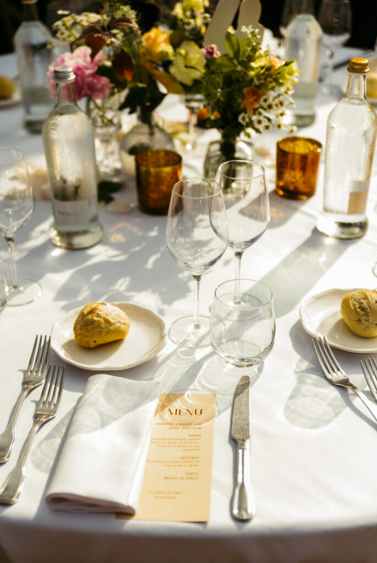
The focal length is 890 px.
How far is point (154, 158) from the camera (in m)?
1.50
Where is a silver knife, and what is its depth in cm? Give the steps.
Location: (242, 453)
Endpoints: (241, 377), (243, 519)
Apparent size = √((243 − 241)² + (519 − 377)²) = 142 px
Actual size ≈ 15.2 cm
Distance from the camera = focal length × actual size / apparent size = 890 × 15.2 / 142 = 95.3 cm
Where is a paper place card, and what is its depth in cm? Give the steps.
Location: (179, 460)
Endpoints: (170, 520), (190, 392)
Apparent size = √((190 − 170)² + (520 − 392)²) = 130 px
Actual size ≈ 13.9 cm
Distance from the camera = focal length × actual size / apparent size = 890 × 13.9 / 130 = 95.2 cm
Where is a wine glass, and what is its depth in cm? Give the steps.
Location: (195, 247)
Endpoints: (191, 347), (198, 178)
Apparent size = √((198 − 191)² + (347 − 178)²) = 169 px
Actual size ≈ 21.1 cm
Distance from the camera = focal length × actual size / apparent size = 890 × 21.1 / 169 = 111.1 cm
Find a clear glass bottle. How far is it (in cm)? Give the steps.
Location: (71, 168)
Endpoints: (63, 67), (77, 248)
Apparent size = √((77 − 63)² + (248 − 67)²) = 182 px
Actual size ≈ 27.6 cm
Distance from the camera = focal length × actual size / apparent size = 890 × 27.6 / 182 = 135.0 cm
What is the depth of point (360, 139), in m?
1.32
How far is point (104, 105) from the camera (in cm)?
156.2
